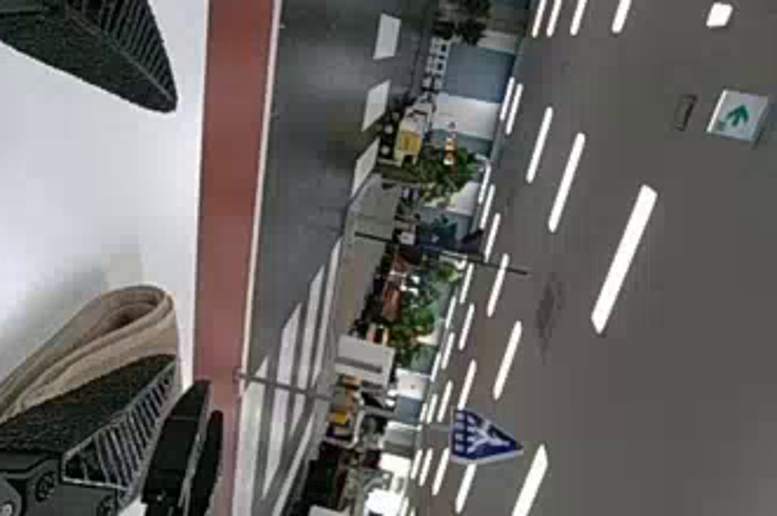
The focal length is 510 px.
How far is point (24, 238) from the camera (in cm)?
33.2
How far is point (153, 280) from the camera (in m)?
0.500
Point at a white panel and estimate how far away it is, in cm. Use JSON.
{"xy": [724, 125], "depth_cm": 267.2}
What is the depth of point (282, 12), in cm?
304.7
